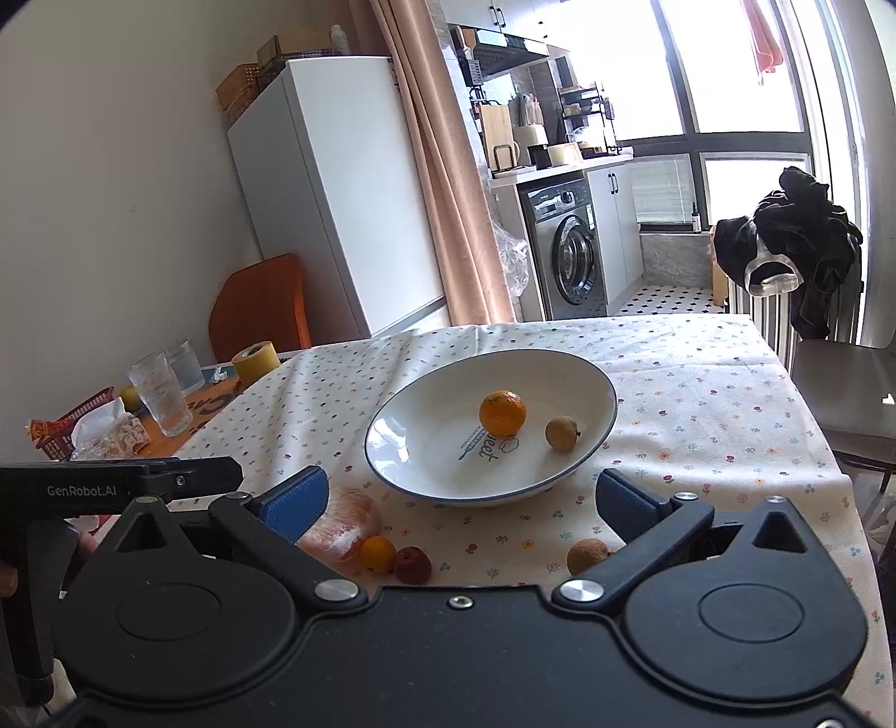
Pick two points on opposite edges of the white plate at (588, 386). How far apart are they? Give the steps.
Real span ≈ 20.1 cm
Opposite edges: (365, 455), (617, 402)
Apparent span = √((617 - 365)² + (455 - 402)²) = 258 px
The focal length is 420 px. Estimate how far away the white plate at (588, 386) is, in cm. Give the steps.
Distance from the camera = focal length · real span / apparent span = 420 · 20.1 / 258 = 32.7 cm
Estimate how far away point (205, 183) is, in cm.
119.8
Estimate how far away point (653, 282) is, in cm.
265.0
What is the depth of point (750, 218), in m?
0.956
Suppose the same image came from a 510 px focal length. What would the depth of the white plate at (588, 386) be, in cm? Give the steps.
Distance from the camera = focal length · real span / apparent span = 510 · 20.1 / 258 = 39.7 cm
